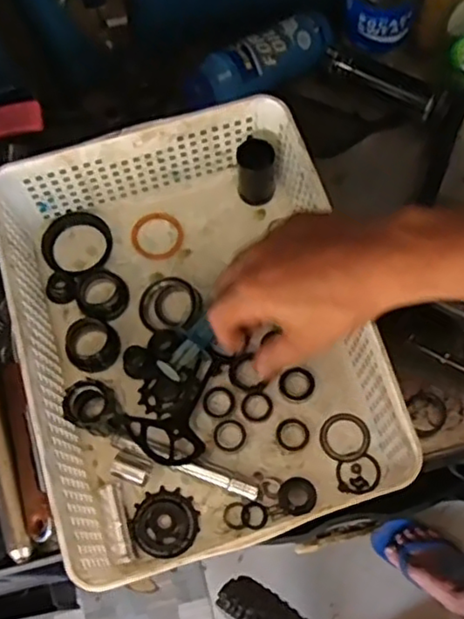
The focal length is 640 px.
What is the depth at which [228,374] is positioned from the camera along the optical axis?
1.707 feet

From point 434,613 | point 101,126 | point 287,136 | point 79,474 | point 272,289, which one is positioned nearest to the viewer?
point 272,289

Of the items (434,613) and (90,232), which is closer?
(90,232)

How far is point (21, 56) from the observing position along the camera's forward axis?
1.857 ft

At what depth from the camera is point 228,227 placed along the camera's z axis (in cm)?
58.0

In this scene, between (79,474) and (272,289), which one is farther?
(79,474)

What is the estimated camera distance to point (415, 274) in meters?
0.38

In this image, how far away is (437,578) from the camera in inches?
46.70

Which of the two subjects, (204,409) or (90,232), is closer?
(204,409)

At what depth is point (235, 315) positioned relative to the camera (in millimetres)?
427

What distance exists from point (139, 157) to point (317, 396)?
244mm

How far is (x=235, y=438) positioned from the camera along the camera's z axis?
1.647 feet

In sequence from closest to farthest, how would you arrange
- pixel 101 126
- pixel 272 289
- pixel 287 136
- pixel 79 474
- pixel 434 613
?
pixel 272 289 → pixel 79 474 → pixel 287 136 → pixel 101 126 → pixel 434 613

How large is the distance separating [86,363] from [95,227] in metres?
0.13

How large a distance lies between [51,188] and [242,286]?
8.86 inches

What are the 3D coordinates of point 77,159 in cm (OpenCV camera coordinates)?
(-12.1, -11.7, 52.6)

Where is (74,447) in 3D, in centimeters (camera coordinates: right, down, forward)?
(-12.3, 10.8, 49.8)

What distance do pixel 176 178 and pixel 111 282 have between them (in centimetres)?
10.9

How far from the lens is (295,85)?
61.9cm

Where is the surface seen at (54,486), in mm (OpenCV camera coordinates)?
(-120, 120, 428)

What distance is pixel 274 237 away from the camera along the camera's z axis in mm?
419

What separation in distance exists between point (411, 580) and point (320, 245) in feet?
3.40

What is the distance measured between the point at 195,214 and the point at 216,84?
0.11 m
